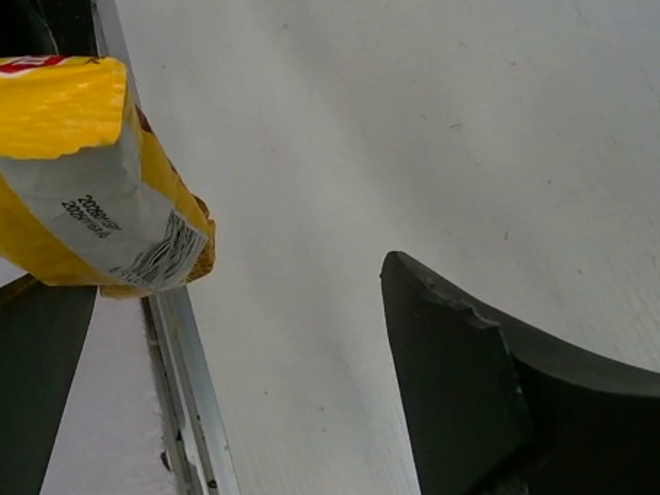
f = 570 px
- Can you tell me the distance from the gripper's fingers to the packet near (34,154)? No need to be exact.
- 8 centimetres from the fingertips.
